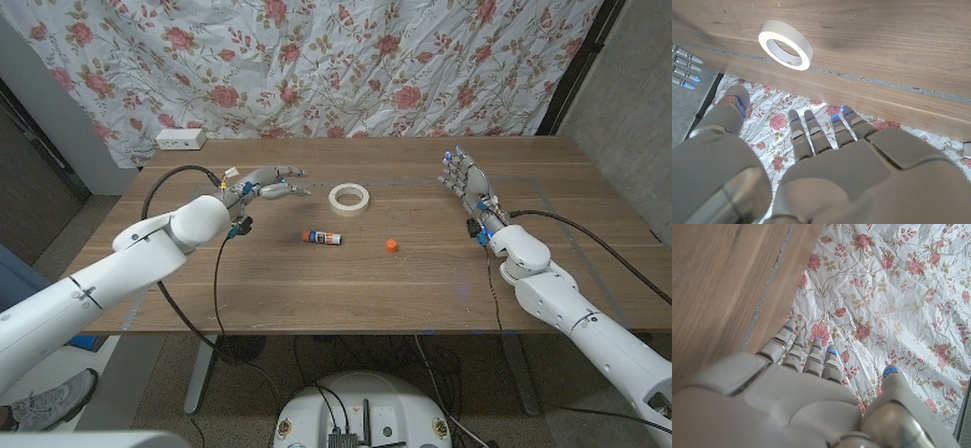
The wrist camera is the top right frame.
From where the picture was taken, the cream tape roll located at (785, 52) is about 33.9 cm away.
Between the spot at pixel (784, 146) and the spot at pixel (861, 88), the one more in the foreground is the spot at pixel (861, 88).
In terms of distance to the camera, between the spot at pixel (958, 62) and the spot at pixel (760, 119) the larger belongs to the spot at pixel (760, 119).
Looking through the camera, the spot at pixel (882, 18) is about 18.3 cm away.
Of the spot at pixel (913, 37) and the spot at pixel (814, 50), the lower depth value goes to the spot at pixel (913, 37).
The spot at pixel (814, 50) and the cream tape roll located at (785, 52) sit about 8.4 cm from each other.
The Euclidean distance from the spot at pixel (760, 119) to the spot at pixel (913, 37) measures 67.7 cm.
